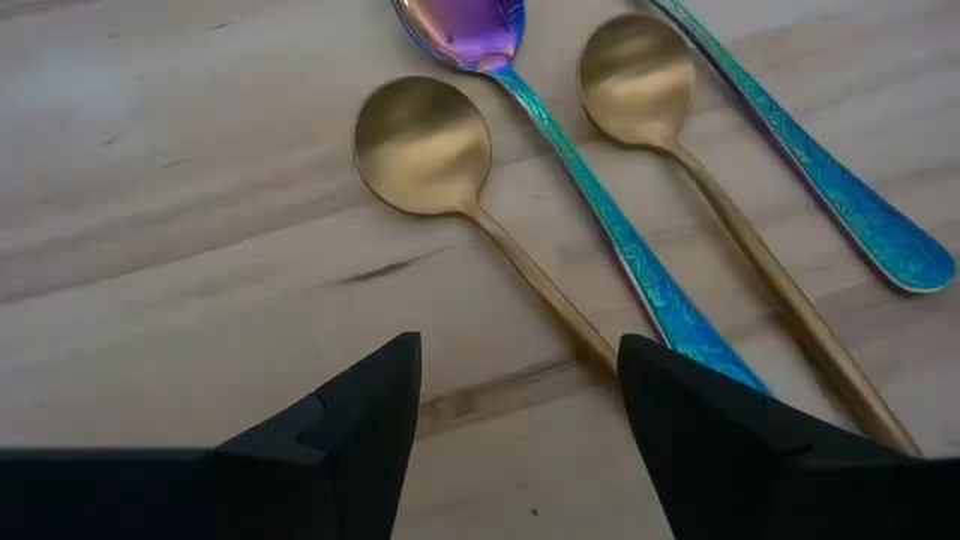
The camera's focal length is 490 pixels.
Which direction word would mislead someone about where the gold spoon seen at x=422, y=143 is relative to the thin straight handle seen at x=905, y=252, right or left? right
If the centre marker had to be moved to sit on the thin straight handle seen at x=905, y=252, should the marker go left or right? right
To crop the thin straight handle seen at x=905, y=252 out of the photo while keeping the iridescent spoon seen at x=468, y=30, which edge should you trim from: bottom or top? bottom
